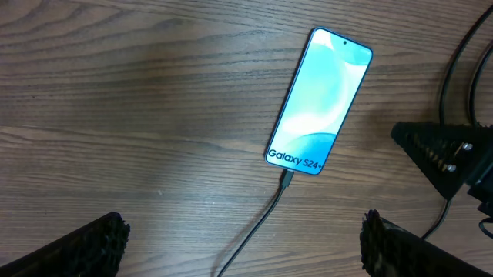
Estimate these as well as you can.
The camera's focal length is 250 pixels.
Q1. In the direction the fingers point, how far is the phone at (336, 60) ahead of the jaws (inches)? Return JSON.
A1. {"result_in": 8.4}

Q2. Gripper needs to go left or right to reach the phone? Return JSON.
A2. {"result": "right"}

Q3. In the end effector's frame, what's the up/down move from the current aim to the phone (inches)? Return JSON. Use signs: + is up.
A3. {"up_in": 1.2}

